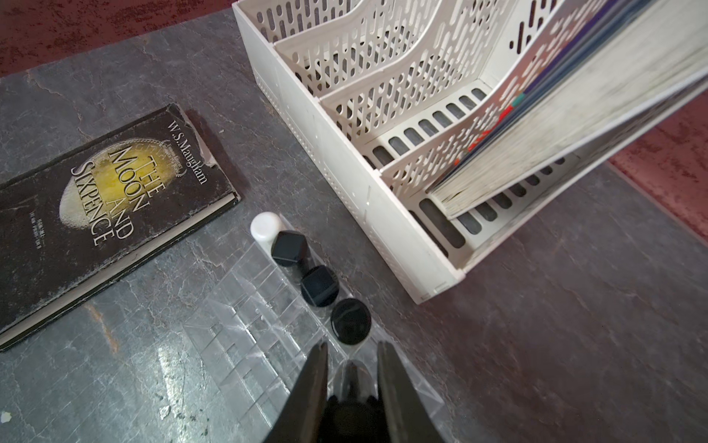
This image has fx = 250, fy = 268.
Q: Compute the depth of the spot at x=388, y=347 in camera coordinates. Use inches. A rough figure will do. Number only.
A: 3
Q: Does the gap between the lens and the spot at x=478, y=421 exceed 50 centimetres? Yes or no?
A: No.
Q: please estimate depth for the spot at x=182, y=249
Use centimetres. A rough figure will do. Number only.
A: 24
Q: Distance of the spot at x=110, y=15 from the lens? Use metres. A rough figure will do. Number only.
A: 0.39
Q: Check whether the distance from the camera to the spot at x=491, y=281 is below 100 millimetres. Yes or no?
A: No.
